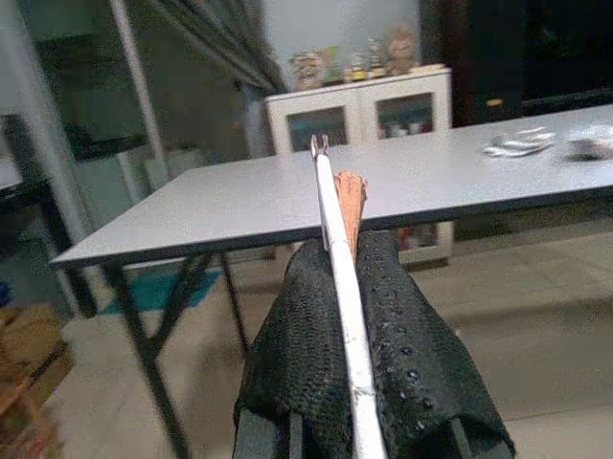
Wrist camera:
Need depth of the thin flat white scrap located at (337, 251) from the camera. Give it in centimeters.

Roughly 8 centimeters.

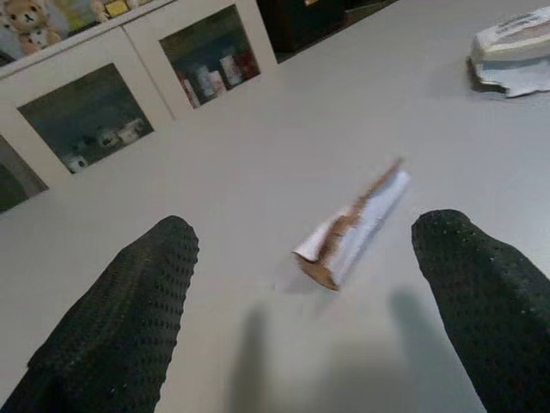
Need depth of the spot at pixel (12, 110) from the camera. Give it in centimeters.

Roughly 80 centimeters.

